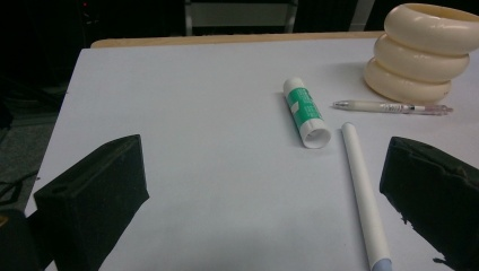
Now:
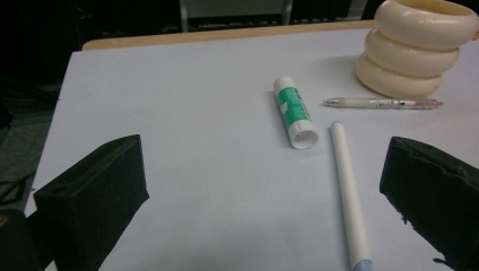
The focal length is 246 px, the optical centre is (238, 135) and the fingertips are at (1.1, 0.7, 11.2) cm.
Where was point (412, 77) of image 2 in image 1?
[422, 82]
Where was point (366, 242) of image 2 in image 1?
[384, 241]
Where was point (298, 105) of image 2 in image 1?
[310, 104]
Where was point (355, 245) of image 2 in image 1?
[373, 244]
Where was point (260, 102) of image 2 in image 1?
[269, 102]
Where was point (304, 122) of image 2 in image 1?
[316, 121]
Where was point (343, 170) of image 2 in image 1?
[357, 170]
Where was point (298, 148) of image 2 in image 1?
[310, 147]
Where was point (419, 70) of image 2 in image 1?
[429, 75]
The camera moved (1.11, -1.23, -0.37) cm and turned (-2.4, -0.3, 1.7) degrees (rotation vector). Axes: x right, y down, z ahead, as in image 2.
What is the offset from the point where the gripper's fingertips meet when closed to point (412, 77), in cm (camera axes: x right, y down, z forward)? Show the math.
In image 1: (422, 82)
Lens distortion: small
With the camera's turn undone = (422, 82) rotated by (2.4, 0.3, -1.7) degrees = (424, 65)
Shift in x = 424 - 412 = 12 px
Pixels from centre = 424 - 238 = 186 px
Depth = (focal length * move right - pixels from centre * move ahead) / shift = (246 * 1.11 - 186 * (-0.37)) / 12 = (273.06 - (-68.82)) / 12 = 341.88 / 12 = 28.5 cm
Right of the camera ≈ 20.5 cm
Down from the camera ≈ -6.8 cm
From the fingertips = (right, down, depth) - fingertips = (20.5, -6.8, 28.5) - (1.1, 0.7, 11.2) = (19.4, -7.5, 17.3) cm
Is that point where the fingertips would close? no
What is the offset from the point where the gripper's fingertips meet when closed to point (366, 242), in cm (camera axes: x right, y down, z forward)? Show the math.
In image 1: (384, 241)
Lens distortion: small
With the camera's turn undone = (384, 241) rotated by (2.4, 0.3, -1.7) degrees = (386, 225)
Shift in x = 386 - 366 = 20 px
Pixels from centre = 386 - 238 = 148 px
Depth = (focal length * move right - pixels from centre * move ahead) / shift = (246 * 1.11 - 148 * (-0.37)) / 20 = (273.06 - (-54.76)) / 20 = 327.82 / 20 = 16.4 cm
Right of the camera ≈ 8.7 cm
Down from the camera ≈ 7.2 cm
From the fingertips = (right, down, depth) - fingertips = (8.7, 7.2, 16.4) - (1.1, 0.7, 11.2) = (7.6, 6.5, 5.2) cm
Is that point where the fingertips would close? no
